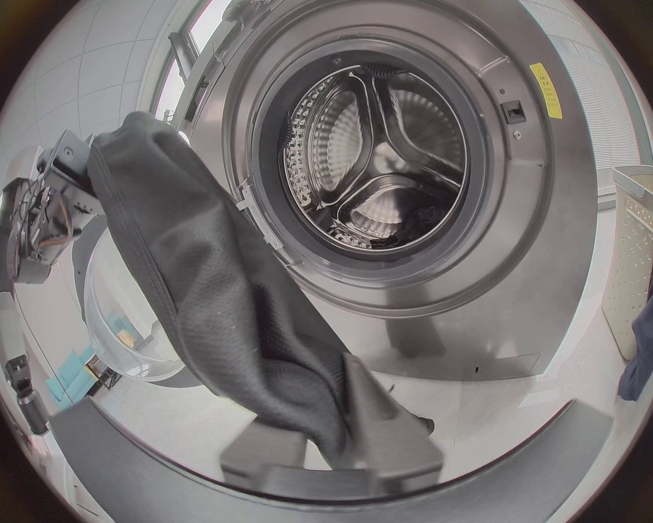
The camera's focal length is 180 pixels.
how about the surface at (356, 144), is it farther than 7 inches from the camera yep
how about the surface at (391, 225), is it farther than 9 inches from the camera yep
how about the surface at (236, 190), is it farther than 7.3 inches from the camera yep
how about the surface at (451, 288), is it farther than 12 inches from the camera nope
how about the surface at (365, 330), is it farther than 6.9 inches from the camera yep
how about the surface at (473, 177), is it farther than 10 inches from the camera nope
